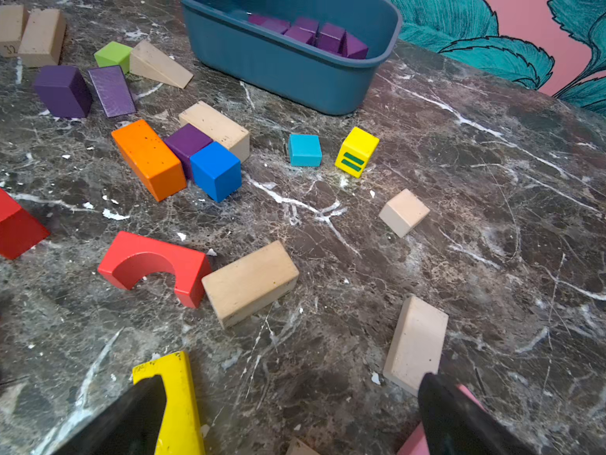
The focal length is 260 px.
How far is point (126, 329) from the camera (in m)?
0.178
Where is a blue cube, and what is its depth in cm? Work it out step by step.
Pixel: (216, 167)
Edges: (200, 187), (232, 154)
Size in the image = sqrt((232 - 200)^2 + (187 - 154)^2) = 46 px
Real size ≈ 3.9 cm
Distance = focal length * real size / size in the image = 260 * 3.9 / 46 = 22.0 cm
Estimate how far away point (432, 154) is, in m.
0.305
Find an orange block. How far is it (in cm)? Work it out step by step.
Pixel: (151, 159)
Edges: (134, 171), (166, 146)
Size in the image = sqrt((166 - 134)^2 + (171 - 146)^2) = 41 px
Real size ≈ 3.2 cm
Distance = focal length * real size / size in the image = 260 * 3.2 / 41 = 20.3 cm
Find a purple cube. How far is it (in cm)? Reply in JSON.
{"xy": [60, 85], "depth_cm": 23.6}
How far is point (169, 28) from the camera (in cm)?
35.5
